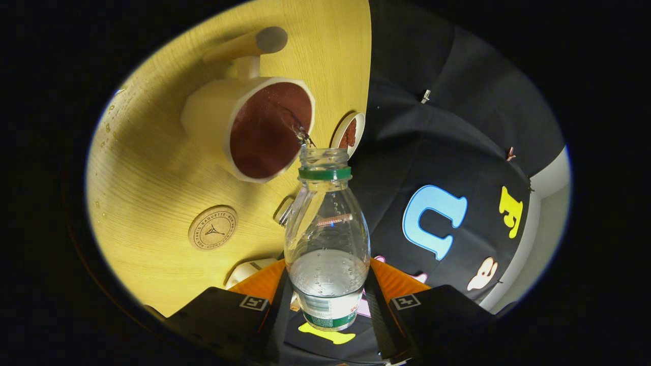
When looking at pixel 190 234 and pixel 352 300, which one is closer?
pixel 352 300

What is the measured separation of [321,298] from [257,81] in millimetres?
155

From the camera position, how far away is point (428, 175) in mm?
659

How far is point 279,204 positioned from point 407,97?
36.14 inches

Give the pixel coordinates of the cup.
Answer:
(249, 129)

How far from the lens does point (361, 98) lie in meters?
0.475

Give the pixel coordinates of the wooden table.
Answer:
(147, 168)

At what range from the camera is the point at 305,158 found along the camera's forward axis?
9.1 centimetres

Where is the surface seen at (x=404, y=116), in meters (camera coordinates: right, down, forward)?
(0.405, -0.458, 0.757)

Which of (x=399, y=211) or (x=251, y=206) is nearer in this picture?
(x=251, y=206)

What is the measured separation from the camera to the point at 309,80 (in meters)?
0.235

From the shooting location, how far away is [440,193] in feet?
2.038

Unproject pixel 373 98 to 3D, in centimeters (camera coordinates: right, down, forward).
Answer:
(24.8, -59.8, 80.1)

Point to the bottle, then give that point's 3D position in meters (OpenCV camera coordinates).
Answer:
(327, 238), at (-0.001, 0.033, 0.093)

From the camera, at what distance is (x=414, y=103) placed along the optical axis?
728 mm

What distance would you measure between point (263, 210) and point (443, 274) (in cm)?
75.4

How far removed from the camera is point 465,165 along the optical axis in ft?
2.115

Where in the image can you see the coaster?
(213, 226)

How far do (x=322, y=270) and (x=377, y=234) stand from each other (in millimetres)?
563

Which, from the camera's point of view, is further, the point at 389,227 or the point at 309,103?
the point at 389,227

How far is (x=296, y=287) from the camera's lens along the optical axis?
0.321 ft
